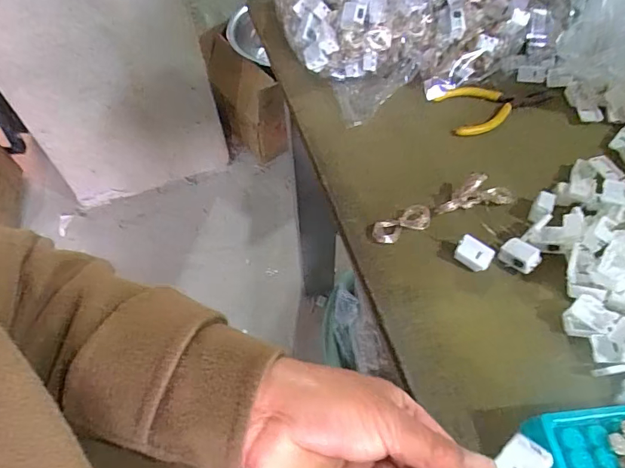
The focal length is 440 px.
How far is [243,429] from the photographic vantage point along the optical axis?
217 millimetres

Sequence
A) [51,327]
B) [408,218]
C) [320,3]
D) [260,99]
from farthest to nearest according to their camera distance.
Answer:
[260,99] > [320,3] > [408,218] > [51,327]

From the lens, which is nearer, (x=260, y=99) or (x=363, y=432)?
(x=363, y=432)

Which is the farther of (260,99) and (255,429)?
(260,99)

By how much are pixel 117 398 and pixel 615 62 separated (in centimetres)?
47.3

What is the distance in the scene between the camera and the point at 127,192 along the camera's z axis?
1.223 m

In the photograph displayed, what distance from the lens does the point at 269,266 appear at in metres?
1.182

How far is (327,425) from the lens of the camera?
21.5cm

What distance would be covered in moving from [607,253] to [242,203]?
1015 mm

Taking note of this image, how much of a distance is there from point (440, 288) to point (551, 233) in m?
0.099

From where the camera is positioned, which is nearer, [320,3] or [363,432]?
[363,432]

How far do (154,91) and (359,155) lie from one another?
0.792 metres

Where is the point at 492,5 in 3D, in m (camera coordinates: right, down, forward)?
(0.180, -0.229, 0.442)

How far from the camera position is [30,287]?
0.261m

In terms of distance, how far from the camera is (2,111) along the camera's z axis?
1158 millimetres

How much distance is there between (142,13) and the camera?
2.864 feet

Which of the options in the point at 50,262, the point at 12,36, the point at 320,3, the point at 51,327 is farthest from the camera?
the point at 12,36

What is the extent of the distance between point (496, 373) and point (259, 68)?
0.990 meters

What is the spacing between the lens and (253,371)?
0.735 feet

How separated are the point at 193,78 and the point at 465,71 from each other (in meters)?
0.777

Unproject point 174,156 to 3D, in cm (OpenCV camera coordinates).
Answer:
(-37.8, -21.1, 120.9)

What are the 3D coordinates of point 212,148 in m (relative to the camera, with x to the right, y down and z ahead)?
(-0.283, -0.240, 1.250)

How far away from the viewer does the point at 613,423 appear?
25.8cm
